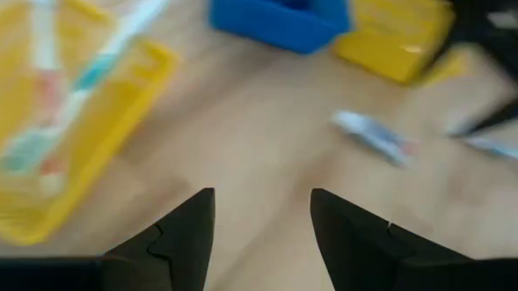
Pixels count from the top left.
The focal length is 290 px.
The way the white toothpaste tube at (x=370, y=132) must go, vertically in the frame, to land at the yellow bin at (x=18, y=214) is down.
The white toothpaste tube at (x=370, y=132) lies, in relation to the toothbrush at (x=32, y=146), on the right side of it in the image.
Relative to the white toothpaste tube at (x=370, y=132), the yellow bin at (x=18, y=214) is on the left in the image.
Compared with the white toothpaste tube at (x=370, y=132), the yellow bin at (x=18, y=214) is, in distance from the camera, closer.
